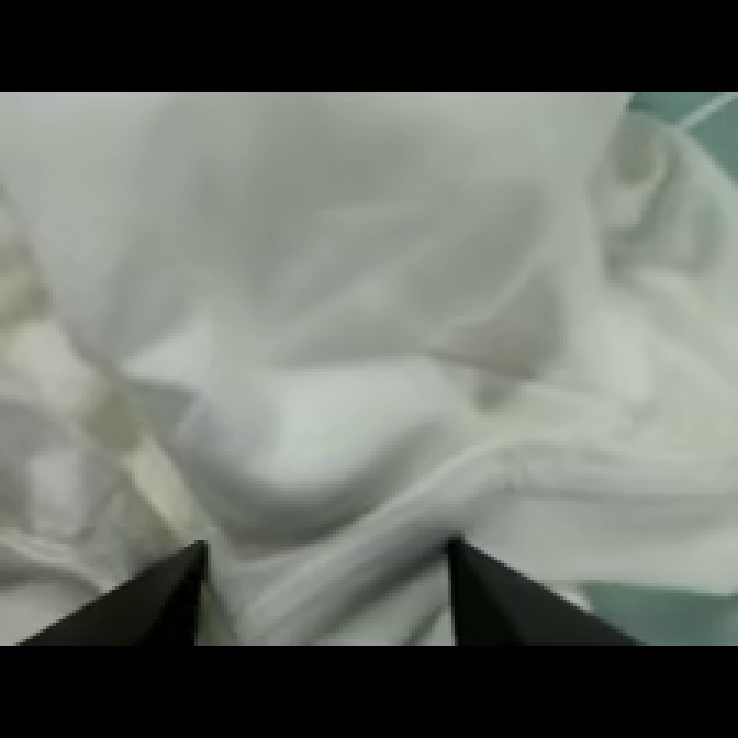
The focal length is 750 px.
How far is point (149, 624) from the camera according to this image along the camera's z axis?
147 millimetres

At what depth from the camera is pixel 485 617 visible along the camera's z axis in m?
0.167

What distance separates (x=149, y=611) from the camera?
0.493ft

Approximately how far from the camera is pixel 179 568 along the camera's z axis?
17.6 centimetres

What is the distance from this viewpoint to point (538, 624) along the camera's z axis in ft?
0.472
